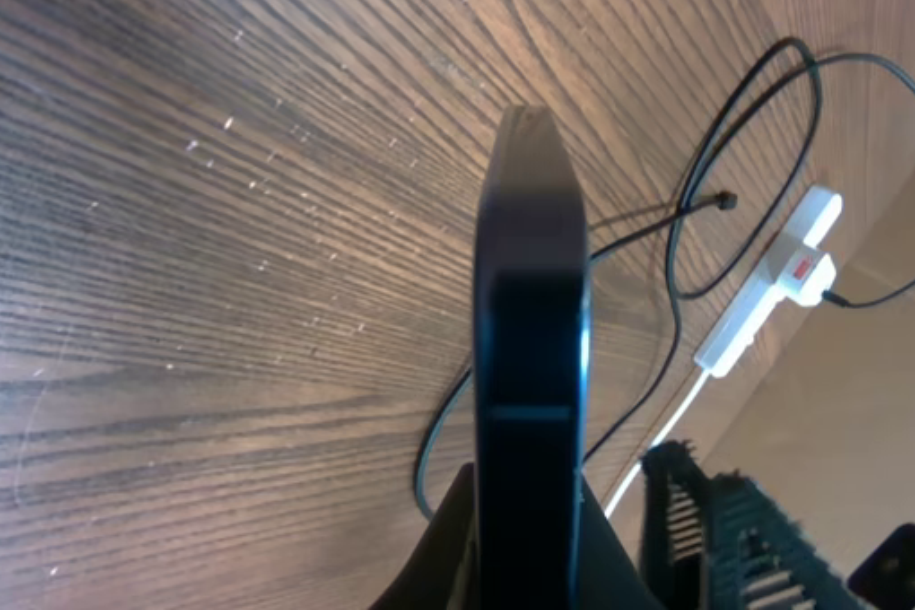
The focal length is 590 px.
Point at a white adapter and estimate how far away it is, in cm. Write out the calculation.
Location: (793, 271)
Edges: (724, 376), (842, 204)
Apparent size = √((842 − 724)² + (376 − 204)²) = 209 px
Physical size ≈ 20.5 cm
Depth = focal length × physical size / apparent size = 590 × 20.5 / 209 = 57.9 cm
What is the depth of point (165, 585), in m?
0.232
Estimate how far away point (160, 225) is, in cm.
15.8
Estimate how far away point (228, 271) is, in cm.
17.9
